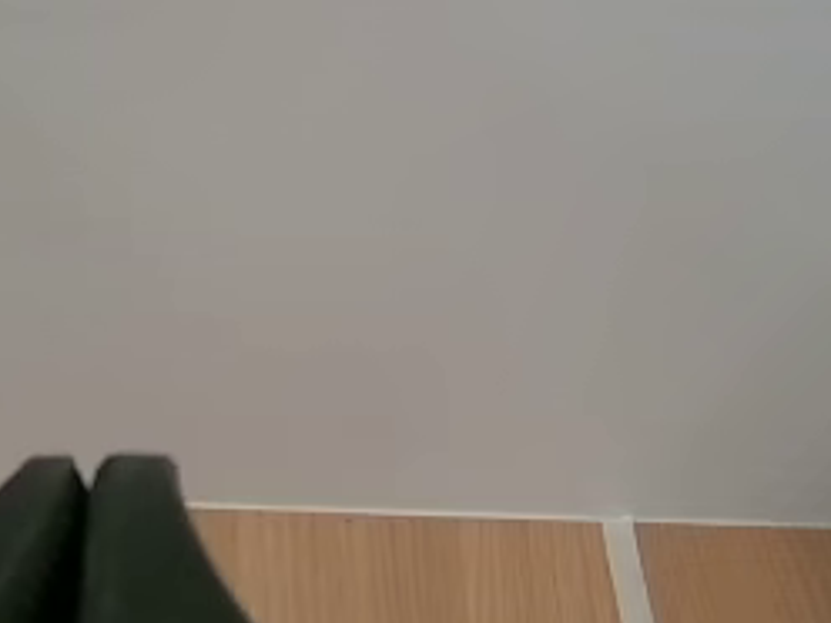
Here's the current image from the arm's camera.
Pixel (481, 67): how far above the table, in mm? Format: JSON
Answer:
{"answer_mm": 217}
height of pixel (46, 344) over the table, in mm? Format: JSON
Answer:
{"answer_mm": 93}
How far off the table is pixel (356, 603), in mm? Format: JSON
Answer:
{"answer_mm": 0}
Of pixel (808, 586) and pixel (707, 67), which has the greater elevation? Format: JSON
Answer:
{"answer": "pixel (707, 67)"}
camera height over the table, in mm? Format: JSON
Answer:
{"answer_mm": 418}
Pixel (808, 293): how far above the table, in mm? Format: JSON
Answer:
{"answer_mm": 131}
